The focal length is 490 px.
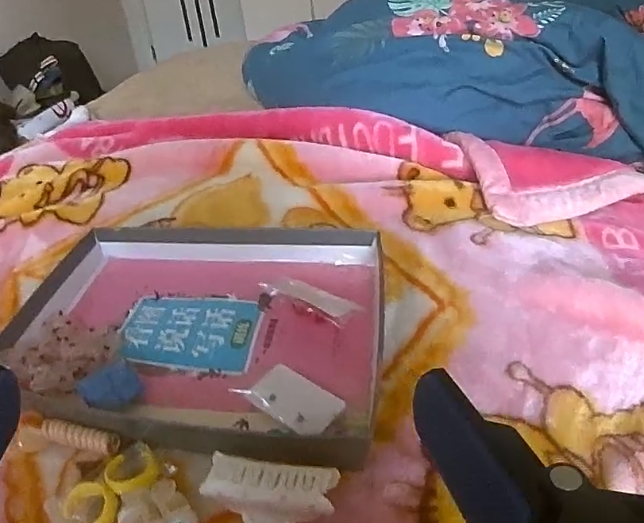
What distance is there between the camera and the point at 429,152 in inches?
22.98

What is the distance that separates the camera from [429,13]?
25.33 inches

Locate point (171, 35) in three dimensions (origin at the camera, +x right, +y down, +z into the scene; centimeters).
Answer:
(-103.4, -164.2, 312.9)

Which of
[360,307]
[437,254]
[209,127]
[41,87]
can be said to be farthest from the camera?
[41,87]

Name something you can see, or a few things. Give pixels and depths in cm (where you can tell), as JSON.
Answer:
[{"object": "peach spiral clip", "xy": [79, 437], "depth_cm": 29.2}, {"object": "blue floral duvet", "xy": [499, 67], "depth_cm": 58.2}, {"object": "shallow grey box", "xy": [368, 352]}]

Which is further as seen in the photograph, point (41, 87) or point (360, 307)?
point (41, 87)

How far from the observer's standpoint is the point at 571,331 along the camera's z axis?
1.205ft

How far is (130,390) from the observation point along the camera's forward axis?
0.325m

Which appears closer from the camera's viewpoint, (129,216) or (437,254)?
(437,254)

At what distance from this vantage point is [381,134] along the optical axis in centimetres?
60.3

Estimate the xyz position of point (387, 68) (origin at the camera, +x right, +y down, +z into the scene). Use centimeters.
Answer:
(9.8, -25.9, 62.8)

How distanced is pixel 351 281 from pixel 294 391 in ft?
0.474

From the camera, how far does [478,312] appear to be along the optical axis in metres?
0.398

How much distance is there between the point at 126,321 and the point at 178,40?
130.39 inches

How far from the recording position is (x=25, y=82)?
1839mm

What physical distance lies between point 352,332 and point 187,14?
3.327 m

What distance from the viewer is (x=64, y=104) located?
1.736m

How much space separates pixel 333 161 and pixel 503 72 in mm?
265
